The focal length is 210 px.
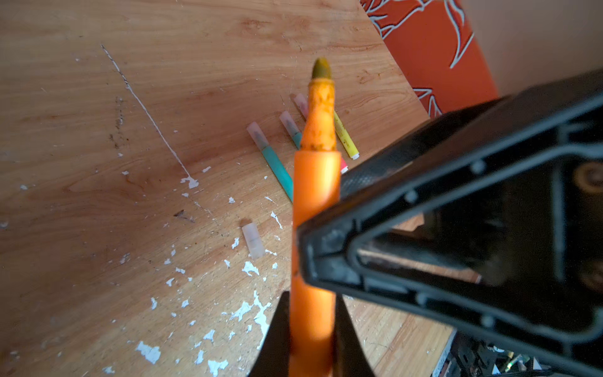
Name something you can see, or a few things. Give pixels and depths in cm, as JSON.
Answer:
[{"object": "yellow pen", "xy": [344, 138], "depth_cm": 34.5}]

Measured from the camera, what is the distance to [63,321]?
0.157 m

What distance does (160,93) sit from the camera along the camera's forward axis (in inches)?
9.65

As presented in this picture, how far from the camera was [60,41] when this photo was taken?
0.216 m

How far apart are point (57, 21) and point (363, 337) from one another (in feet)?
1.544

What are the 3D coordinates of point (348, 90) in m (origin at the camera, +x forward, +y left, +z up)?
(0.411, -0.081, 0.166)

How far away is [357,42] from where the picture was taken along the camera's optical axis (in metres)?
0.489

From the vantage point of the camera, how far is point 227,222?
232 millimetres

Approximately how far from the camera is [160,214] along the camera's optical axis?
20.7 cm

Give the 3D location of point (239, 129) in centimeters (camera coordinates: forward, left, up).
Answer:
(27.6, 8.7, 6.3)

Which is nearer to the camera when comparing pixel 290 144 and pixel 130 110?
pixel 130 110

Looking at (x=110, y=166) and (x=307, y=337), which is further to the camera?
(x=110, y=166)

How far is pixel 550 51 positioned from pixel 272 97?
292mm

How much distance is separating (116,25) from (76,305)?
0.277 m

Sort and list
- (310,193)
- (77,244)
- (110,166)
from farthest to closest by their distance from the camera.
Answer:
(110,166), (77,244), (310,193)

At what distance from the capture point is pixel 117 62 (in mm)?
235

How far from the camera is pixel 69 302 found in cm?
16.2

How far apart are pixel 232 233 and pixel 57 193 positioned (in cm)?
14.7
